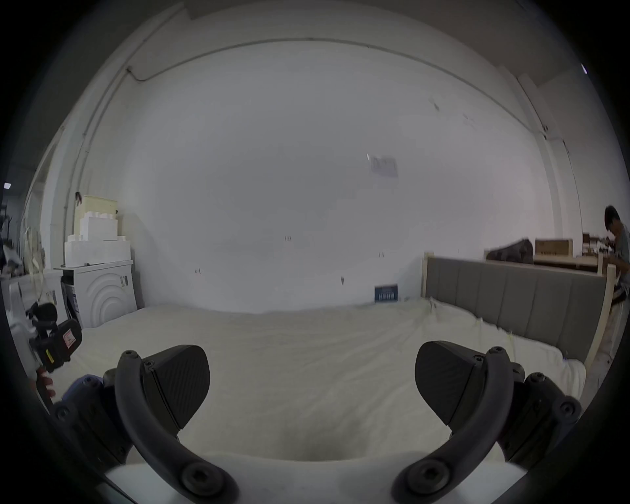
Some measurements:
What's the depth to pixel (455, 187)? That's 48.1 inches.
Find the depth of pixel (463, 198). About 48.4 inches from the camera.
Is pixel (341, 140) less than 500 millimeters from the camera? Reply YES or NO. NO.
